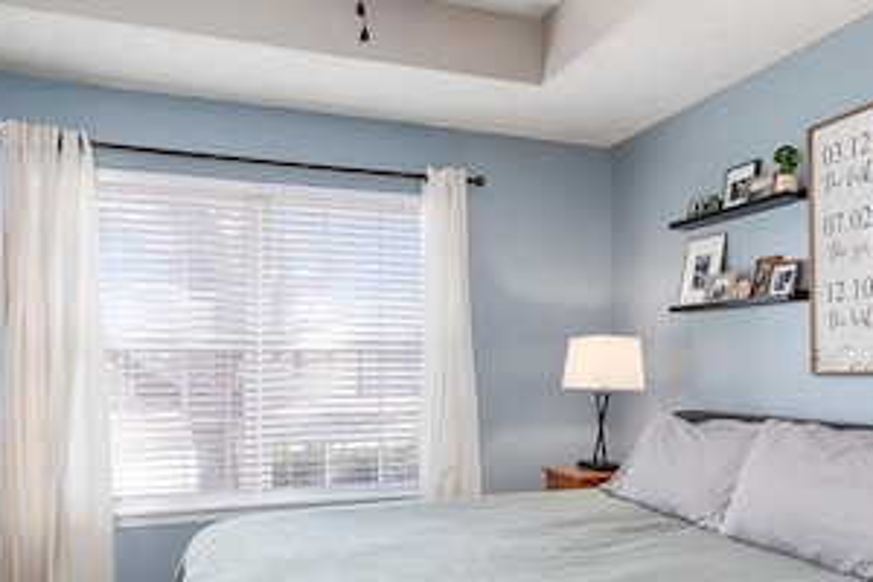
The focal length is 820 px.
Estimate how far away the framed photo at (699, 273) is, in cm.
385.2
